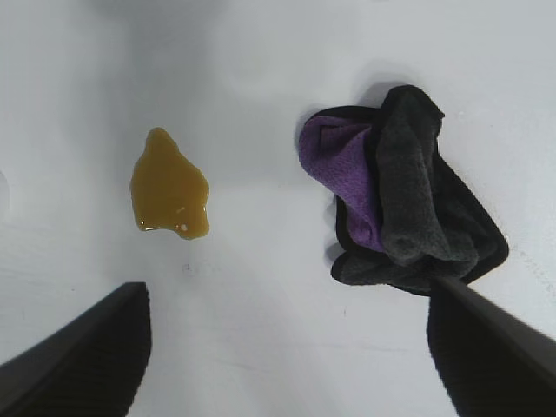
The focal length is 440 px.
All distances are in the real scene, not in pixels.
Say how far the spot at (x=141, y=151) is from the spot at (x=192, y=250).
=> 3 inches
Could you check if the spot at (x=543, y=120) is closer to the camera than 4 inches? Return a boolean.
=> false
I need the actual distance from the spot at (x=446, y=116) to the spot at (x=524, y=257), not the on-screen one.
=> 4 inches
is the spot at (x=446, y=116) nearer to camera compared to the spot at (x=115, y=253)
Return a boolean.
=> true
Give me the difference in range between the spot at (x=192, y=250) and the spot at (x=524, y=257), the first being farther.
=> 2 inches
